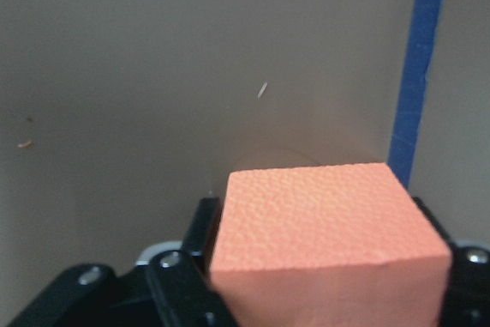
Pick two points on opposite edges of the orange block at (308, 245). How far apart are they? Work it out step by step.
Physical span ≈ 6.0 cm
Opposite edges: (216, 245), (445, 245)
Apparent span = 445 - 216 = 229 px
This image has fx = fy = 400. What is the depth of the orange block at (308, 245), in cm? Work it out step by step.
Distance from the camera = focal length · physical span / apparent span = 400 · 6.0 / 229 = 10.5 cm
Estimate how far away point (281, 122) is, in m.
0.15
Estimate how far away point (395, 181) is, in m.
0.14
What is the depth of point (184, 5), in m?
0.14
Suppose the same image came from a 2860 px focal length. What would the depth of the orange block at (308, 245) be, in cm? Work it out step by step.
Distance from the camera = focal length · physical span / apparent span = 2860 · 6.0 / 229 = 74.9 cm
